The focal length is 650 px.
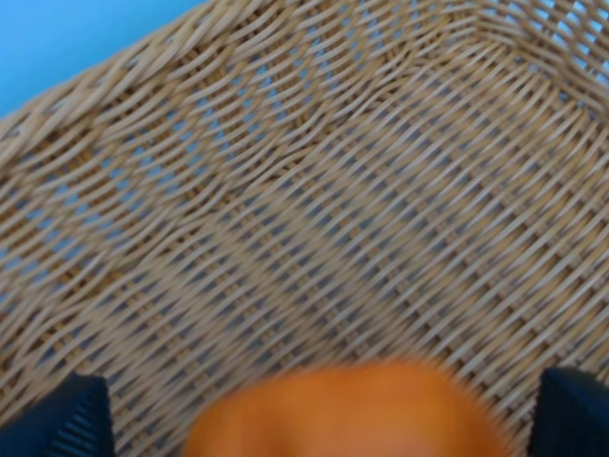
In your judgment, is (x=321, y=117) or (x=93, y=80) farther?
(x=321, y=117)

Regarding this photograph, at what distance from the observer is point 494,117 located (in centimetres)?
23.9

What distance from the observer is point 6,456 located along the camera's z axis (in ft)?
0.27

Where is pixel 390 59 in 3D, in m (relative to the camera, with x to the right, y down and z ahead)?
(0.031, -0.061, 0.239)

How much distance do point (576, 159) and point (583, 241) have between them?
3.1 centimetres

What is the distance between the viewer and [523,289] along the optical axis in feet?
0.70

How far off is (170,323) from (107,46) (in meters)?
0.10

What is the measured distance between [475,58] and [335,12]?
0.07 meters

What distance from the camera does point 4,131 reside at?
0.567 feet

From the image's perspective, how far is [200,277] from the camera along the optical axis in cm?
21.6

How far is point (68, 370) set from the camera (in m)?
0.20

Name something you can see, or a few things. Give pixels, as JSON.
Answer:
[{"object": "blurred orange", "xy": [344, 429]}]

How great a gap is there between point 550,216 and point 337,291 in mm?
77

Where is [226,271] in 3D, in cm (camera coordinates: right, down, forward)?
(-2.6, 1.4, 21.7)

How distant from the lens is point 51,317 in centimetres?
20.8

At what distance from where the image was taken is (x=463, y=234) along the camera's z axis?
222mm

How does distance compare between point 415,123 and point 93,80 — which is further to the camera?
point 415,123
